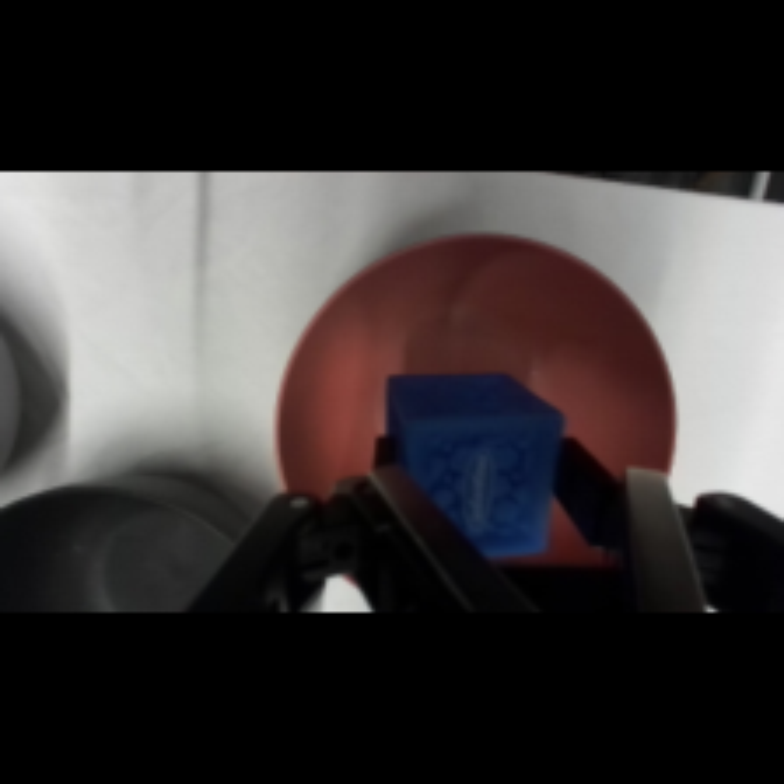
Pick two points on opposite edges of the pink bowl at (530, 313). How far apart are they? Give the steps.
True span ≈ 15.5 cm
Edges: (290, 373), (660, 346)
Apparent span = sqrt((660 - 290)^2 + (373 - 346)^2) = 371 px
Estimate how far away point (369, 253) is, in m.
0.226
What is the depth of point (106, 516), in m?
0.243
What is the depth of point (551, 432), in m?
0.133
